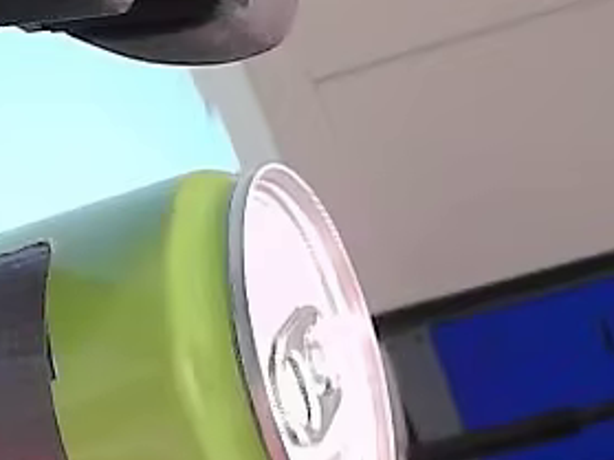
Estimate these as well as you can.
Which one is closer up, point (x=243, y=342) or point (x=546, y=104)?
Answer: Point (x=243, y=342).
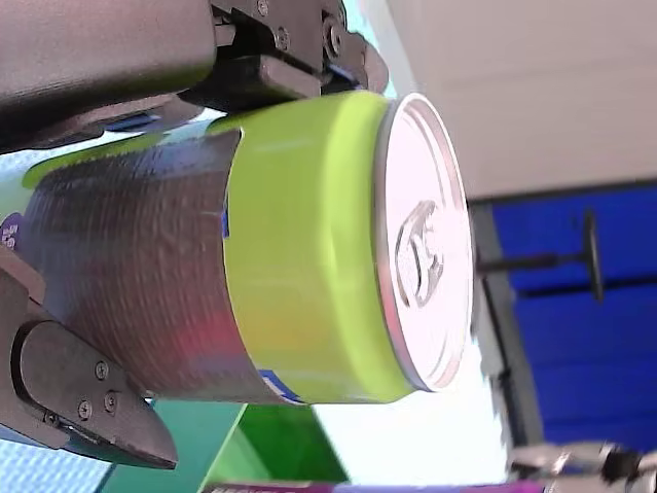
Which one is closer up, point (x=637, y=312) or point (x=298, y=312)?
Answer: Point (x=298, y=312).
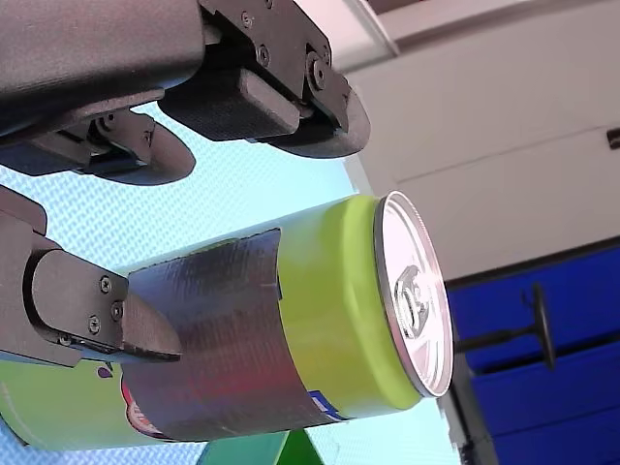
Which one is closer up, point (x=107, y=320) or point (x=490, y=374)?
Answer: Point (x=107, y=320).
